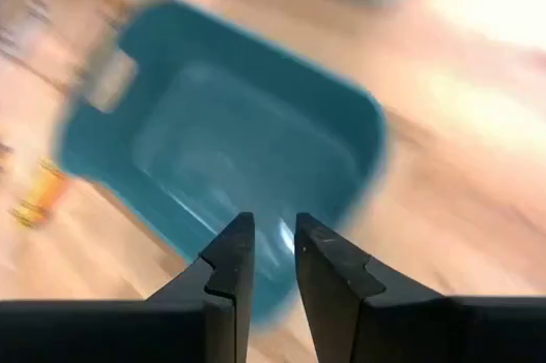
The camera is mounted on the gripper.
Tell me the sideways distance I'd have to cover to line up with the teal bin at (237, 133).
left by 2.0 centimetres

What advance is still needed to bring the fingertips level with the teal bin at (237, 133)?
16.9 centimetres

